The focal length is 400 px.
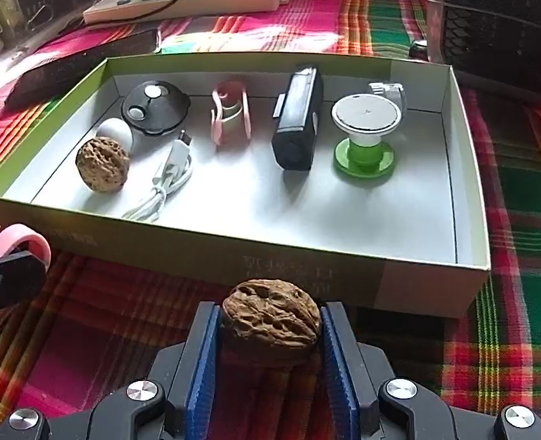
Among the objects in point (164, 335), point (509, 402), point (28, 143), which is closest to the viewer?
point (509, 402)

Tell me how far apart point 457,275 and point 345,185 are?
87 mm

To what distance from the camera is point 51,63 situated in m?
0.349

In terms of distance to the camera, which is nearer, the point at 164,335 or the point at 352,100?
the point at 164,335

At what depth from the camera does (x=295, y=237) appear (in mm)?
181

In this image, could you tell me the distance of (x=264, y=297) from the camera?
116 millimetres

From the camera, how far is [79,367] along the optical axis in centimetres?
14.6

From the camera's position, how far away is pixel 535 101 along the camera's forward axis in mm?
229

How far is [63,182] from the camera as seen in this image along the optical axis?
0.223m

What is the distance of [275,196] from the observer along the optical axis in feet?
0.652

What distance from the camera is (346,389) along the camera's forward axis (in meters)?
0.081

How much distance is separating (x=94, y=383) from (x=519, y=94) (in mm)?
302

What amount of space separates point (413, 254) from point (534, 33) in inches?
6.85

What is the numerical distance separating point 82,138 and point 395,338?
233 mm

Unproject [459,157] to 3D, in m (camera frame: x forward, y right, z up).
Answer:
(0.177, 0.092, 0.030)

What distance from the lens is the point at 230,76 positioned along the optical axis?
0.250 m

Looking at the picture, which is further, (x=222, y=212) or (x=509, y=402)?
(x=222, y=212)

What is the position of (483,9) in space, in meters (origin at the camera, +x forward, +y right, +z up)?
(0.204, 0.138, 0.135)

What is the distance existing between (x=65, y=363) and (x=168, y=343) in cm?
4.8

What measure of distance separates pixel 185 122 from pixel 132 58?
68mm

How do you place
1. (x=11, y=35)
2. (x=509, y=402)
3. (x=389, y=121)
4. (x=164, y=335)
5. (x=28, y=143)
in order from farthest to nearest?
1. (x=11, y=35)
2. (x=28, y=143)
3. (x=389, y=121)
4. (x=164, y=335)
5. (x=509, y=402)

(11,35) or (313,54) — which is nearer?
(313,54)

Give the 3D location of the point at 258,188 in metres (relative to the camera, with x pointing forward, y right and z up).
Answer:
(0.203, -0.006, 0.016)
